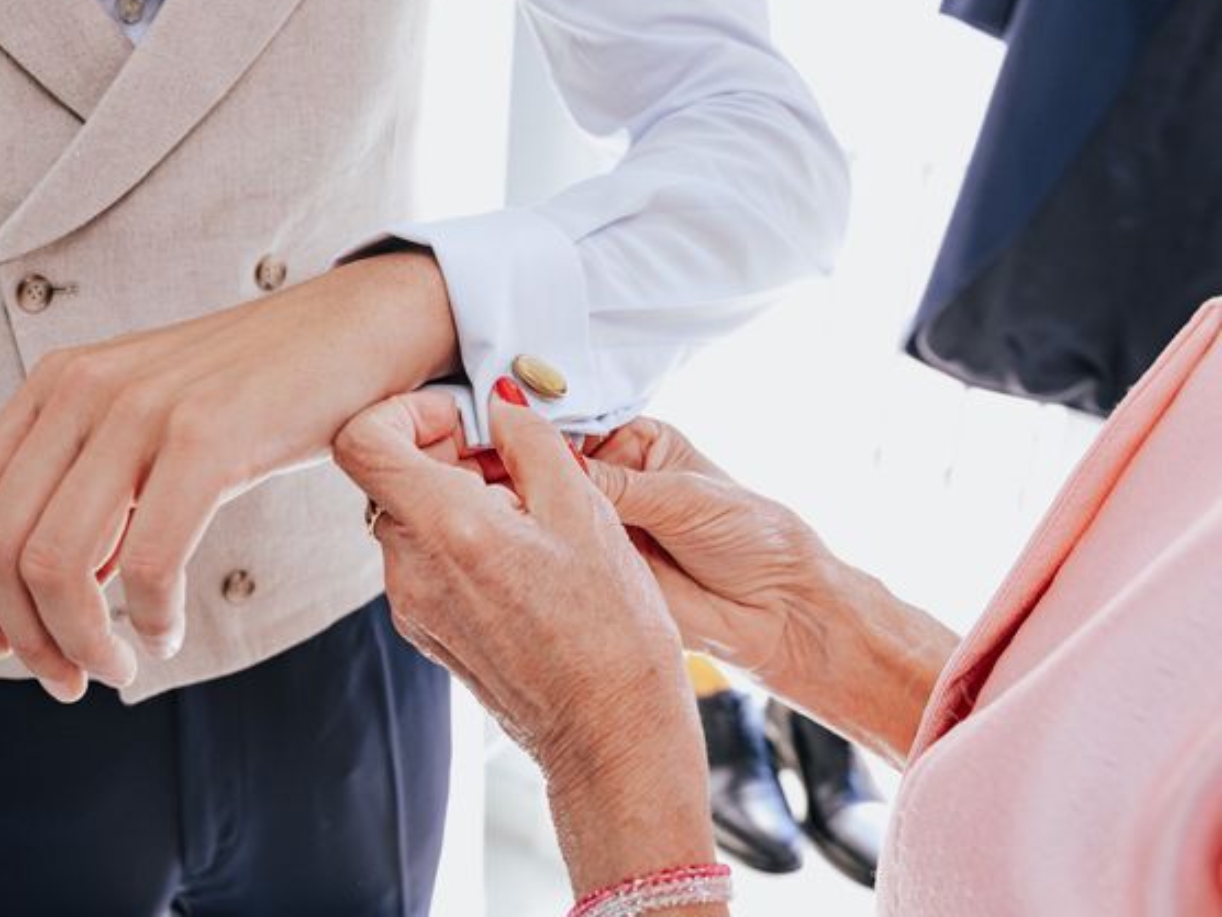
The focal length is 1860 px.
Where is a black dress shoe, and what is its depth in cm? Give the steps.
Pixel: (831, 792)
Edges: (779, 702), (873, 885)
Size in pixels = √((873 - 779)² + (885 - 702)²) = 206 px
Actual size ≈ 20.0 cm
Depth = focal length × actual size / size in pixels = 1860 × 20.0 / 206 = 180.6 cm
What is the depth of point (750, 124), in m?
1.020
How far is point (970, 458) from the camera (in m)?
1.803
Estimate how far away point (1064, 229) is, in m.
1.434
